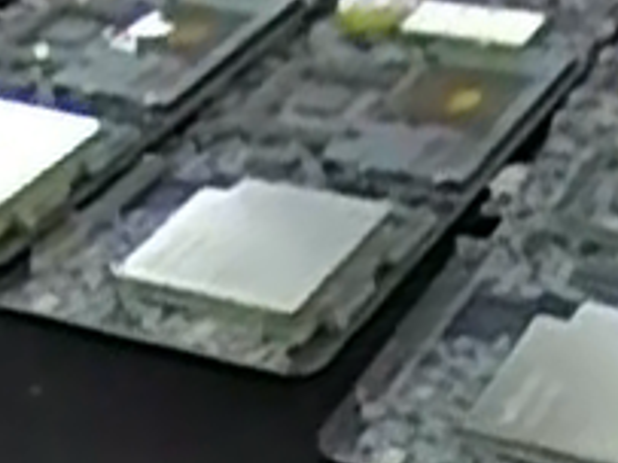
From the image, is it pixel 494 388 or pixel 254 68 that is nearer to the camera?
pixel 494 388

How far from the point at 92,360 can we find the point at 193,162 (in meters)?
0.059

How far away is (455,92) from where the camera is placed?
0.409 meters

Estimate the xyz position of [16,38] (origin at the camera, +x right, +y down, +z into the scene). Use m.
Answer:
(-0.064, -0.042, 0.445)

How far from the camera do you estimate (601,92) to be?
410 mm

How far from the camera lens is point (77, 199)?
396mm

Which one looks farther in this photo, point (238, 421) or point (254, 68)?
point (254, 68)

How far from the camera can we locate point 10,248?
38.5cm

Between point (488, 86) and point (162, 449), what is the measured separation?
113mm

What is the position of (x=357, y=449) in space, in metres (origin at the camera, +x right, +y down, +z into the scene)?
(0.008, 0.036, 0.336)

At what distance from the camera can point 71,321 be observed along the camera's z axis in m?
0.373

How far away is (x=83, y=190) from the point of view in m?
0.399

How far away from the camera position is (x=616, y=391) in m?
0.335

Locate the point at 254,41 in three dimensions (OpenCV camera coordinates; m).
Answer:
(-0.012, -0.040, 0.431)

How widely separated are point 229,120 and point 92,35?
0.049m

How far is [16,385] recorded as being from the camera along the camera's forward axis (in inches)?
14.08

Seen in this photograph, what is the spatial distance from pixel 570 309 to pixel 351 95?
81 millimetres

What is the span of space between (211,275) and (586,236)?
69mm

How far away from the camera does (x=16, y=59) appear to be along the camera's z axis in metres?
0.440

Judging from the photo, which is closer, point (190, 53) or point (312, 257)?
point (312, 257)

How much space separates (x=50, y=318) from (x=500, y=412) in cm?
8.7
